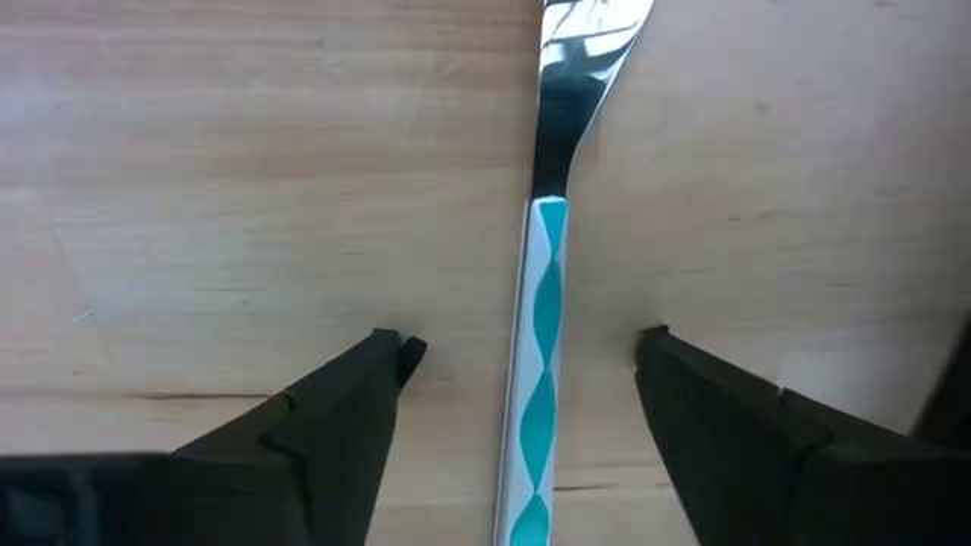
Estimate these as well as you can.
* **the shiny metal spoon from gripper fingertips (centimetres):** 6.5
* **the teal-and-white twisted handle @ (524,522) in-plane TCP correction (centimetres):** 0.0 to the left, 4.9 down
